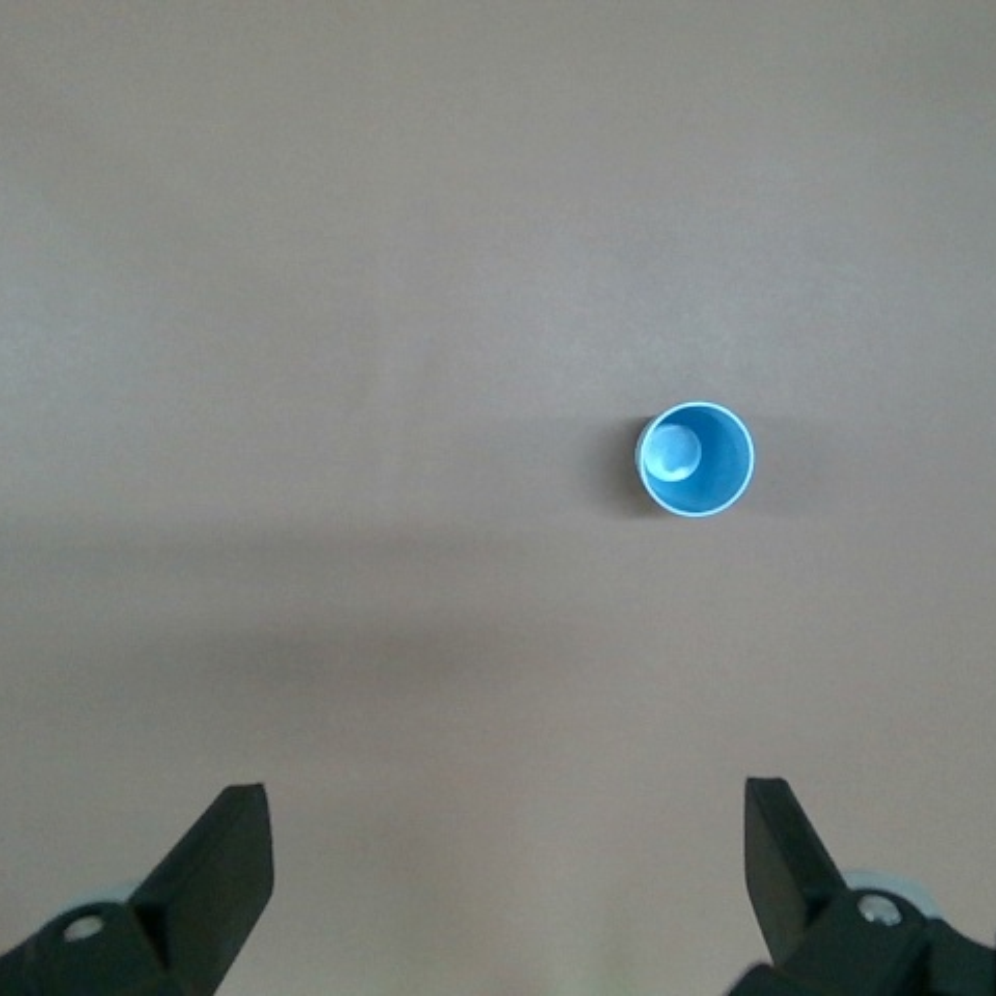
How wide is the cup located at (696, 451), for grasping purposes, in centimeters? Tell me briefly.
A gripper closing on the cup located at (696, 451) needs an opening of about 9.1 cm.
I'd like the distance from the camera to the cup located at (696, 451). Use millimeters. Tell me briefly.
The cup located at (696, 451) sits 634 mm from the camera.
